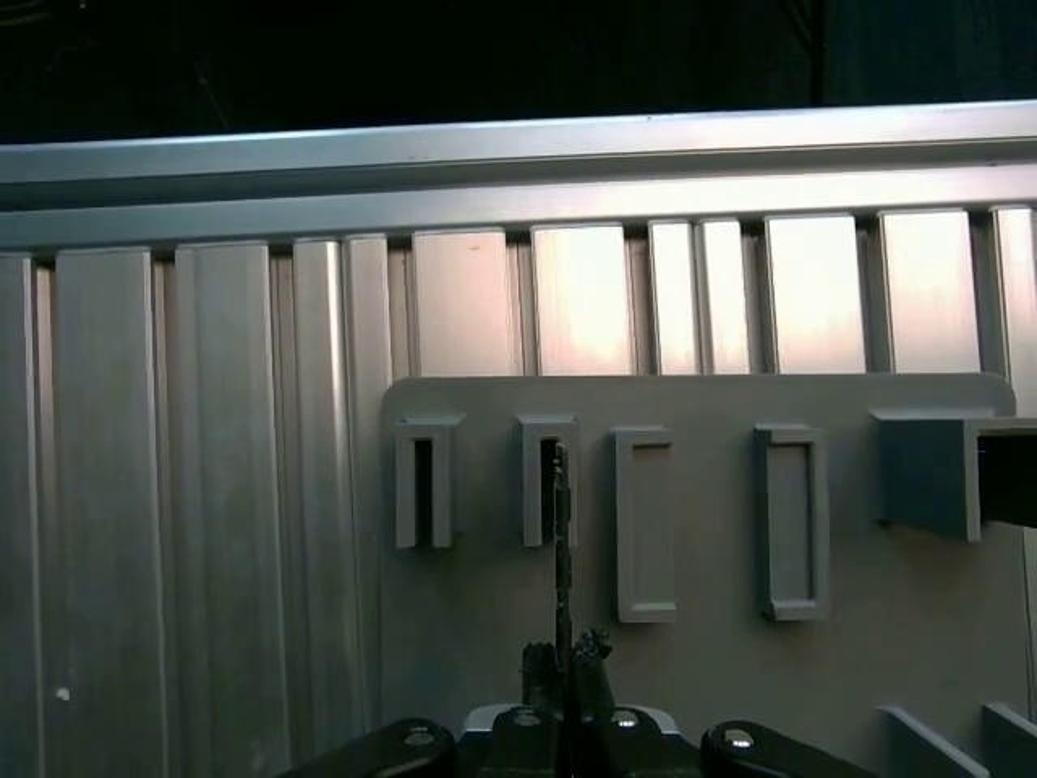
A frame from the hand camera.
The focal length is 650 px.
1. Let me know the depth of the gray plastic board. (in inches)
About 8.1 inches.
